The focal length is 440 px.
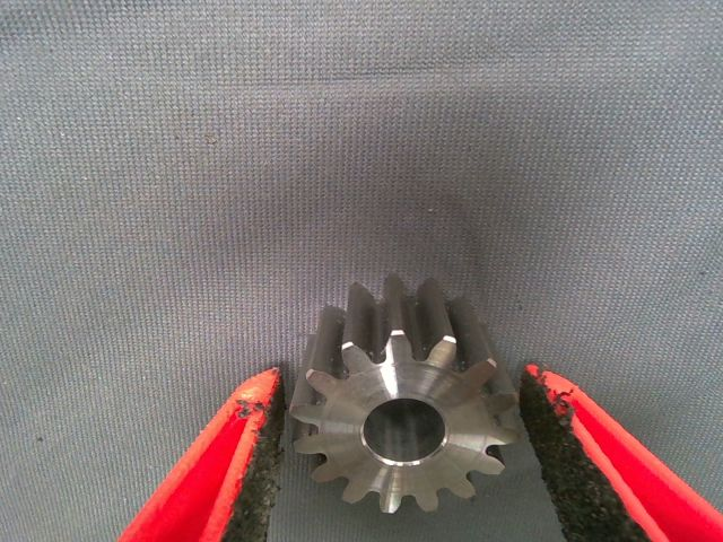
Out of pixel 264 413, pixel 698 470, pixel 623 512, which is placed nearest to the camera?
pixel 623 512

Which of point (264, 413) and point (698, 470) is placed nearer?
point (264, 413)

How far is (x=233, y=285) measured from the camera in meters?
0.09

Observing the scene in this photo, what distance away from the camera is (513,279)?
8.9 cm

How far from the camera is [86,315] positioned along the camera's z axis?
0.09m

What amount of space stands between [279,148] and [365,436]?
54 mm

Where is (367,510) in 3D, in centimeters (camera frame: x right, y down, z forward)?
(0.1, 6.2, 11.5)

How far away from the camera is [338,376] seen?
0.07m

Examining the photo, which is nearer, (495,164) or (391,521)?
(495,164)

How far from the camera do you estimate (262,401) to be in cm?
8.7

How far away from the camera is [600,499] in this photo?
6.8 centimetres

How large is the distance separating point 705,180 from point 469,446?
0.07m

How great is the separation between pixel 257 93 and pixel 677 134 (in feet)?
0.25

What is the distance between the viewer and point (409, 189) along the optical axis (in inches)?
3.23

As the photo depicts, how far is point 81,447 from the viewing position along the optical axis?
109 mm

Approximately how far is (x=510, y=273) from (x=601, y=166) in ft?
0.09

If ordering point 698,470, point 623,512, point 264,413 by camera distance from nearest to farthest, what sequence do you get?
1. point 623,512
2. point 264,413
3. point 698,470

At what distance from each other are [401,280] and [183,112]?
51 mm

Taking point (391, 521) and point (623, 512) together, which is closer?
point (623, 512)

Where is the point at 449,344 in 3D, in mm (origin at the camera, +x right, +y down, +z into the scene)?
(13, 10, 69)

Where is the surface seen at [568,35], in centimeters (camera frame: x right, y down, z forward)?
(3.4, -4.1, 7.2)

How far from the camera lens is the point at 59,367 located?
0.10 meters

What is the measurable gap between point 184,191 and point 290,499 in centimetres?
8.2
